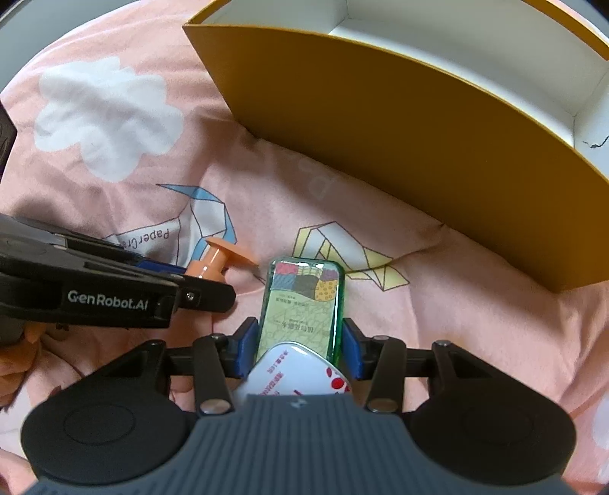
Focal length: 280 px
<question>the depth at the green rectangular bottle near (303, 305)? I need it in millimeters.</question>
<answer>Around 137 mm.</answer>
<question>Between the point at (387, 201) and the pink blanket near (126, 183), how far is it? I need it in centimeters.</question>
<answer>That's roughly 18.0 cm.</answer>
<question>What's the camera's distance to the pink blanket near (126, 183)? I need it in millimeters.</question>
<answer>That's 169 mm.</answer>
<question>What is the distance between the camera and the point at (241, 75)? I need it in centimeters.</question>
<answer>14.7 cm from the camera.</answer>
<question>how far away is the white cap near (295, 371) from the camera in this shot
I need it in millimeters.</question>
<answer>That's 112 mm.</answer>
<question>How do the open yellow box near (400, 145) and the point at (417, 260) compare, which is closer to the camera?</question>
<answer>the open yellow box near (400, 145)</answer>
